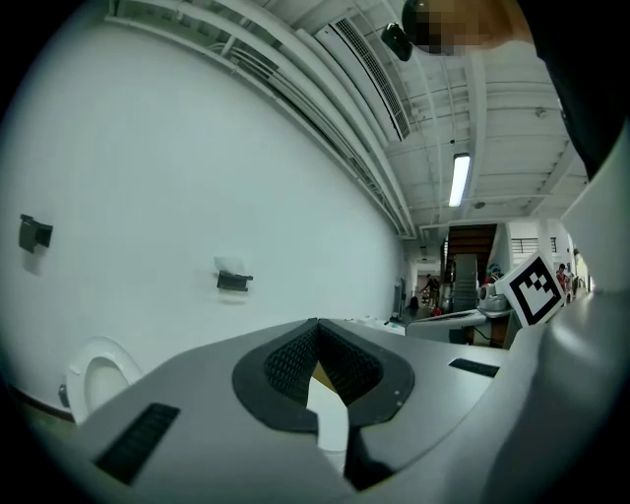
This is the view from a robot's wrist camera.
the point at (344,315) depth estimate ... 168 cm
deeper object, the point at (248,118) vs the point at (306,129) ... The point at (306,129)
the point at (252,303) camera range ... 89 cm
the point at (421,204)/the point at (311,280) farther from lens ... The point at (421,204)
the point at (311,280)–the point at (248,118) distance ... 143 cm
true distance the point at (252,303) to the point at (421,204) ... 358 cm
the point at (445,199) camera depth ... 228 cm
